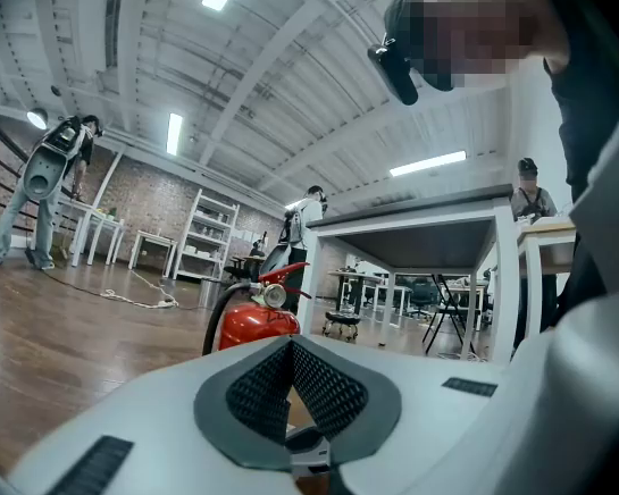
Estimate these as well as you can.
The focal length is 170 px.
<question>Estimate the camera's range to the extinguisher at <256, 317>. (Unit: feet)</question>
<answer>0.8 ft</answer>
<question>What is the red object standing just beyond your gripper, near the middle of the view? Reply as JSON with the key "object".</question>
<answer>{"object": "fire extinguisher"}</answer>
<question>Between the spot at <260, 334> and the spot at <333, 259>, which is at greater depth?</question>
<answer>the spot at <333, 259></answer>
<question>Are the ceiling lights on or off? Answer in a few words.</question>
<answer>They are on.</answer>
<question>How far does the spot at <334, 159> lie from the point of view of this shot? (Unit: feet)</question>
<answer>11.1 ft</answer>
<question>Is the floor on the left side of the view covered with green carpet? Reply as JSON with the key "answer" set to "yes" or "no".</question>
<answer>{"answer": "no"}</answer>
